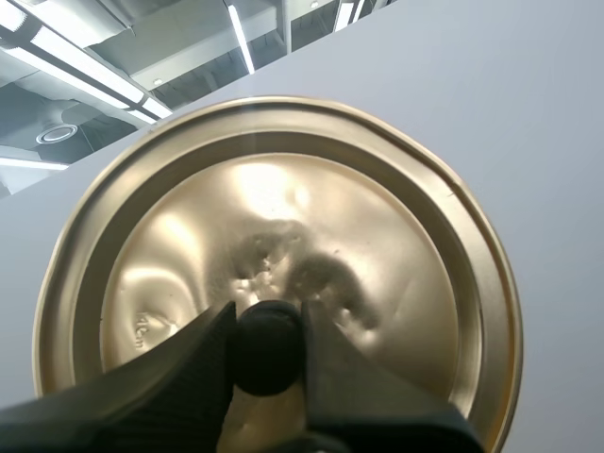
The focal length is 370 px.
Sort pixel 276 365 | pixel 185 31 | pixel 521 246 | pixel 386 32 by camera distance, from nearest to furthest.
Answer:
1. pixel 276 365
2. pixel 521 246
3. pixel 386 32
4. pixel 185 31

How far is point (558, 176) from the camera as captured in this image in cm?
36.9

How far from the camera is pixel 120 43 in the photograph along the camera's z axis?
1.285m

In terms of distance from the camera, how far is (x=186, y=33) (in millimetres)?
1373

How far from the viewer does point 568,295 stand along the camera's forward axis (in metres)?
0.344

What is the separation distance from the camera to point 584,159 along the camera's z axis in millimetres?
370

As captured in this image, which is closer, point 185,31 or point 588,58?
point 588,58

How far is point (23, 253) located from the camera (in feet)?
1.229

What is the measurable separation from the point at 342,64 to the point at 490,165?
0.197 m

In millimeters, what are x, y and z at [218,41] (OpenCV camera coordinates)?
(-364, -745, 1470)

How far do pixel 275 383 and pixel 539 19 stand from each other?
0.498 m

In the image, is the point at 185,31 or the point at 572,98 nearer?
the point at 572,98

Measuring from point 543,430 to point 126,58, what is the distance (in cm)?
159.1

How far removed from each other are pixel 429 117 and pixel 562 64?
159 mm

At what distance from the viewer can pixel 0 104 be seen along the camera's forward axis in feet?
3.932

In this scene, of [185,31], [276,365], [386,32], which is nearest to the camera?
[276,365]

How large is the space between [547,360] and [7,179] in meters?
1.375

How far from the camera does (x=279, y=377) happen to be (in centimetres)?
11.2

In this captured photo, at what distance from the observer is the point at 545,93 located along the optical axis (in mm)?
390

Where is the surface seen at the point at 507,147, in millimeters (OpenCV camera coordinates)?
(207, -81, 381)

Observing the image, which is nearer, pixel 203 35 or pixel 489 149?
pixel 489 149

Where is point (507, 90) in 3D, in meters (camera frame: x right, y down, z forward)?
(0.216, -0.147, 0.395)

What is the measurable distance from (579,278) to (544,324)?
0.057 meters
